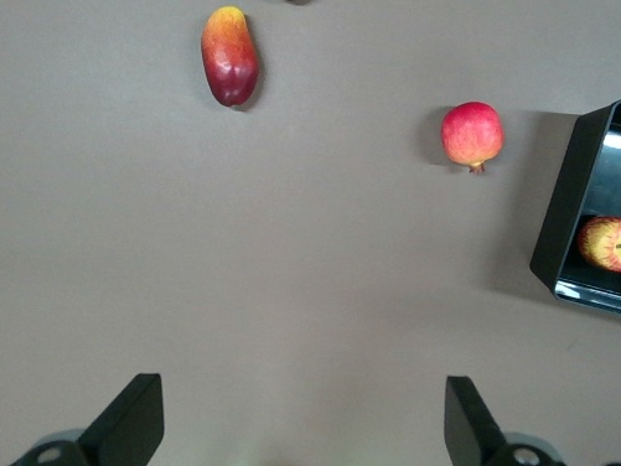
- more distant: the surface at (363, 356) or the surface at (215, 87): the surface at (363, 356)
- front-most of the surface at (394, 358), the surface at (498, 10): the surface at (498, 10)
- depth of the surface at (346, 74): 25 in
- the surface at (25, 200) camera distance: 27 in
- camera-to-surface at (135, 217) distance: 27 in
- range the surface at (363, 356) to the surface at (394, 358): 2 in
